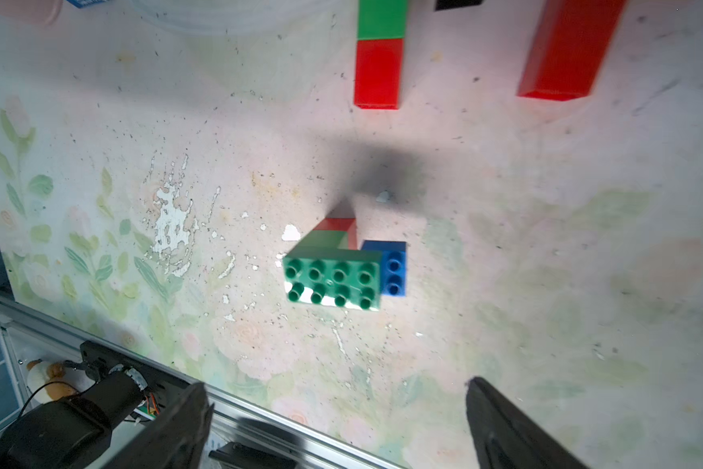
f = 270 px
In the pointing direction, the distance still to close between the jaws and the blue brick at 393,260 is 9.0 centimetres.
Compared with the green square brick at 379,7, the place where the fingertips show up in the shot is lower.
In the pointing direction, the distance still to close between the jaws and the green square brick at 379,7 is 15.8 centimetres.
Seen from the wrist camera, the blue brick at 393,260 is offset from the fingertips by 3.9 centimetres right.
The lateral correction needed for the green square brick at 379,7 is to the right.
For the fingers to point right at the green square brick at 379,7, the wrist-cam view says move up.
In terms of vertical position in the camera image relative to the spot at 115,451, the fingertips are further up.
